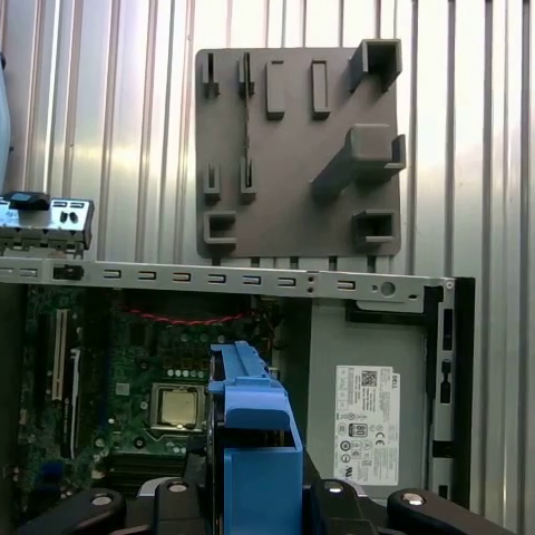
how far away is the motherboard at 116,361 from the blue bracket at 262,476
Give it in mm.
335mm
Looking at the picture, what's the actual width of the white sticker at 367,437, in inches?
1.6in
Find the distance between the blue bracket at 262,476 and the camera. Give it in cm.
11.3cm
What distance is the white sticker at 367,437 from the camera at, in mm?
287mm
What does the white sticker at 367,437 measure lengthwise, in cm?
7.7cm
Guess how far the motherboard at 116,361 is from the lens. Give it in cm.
42.7cm
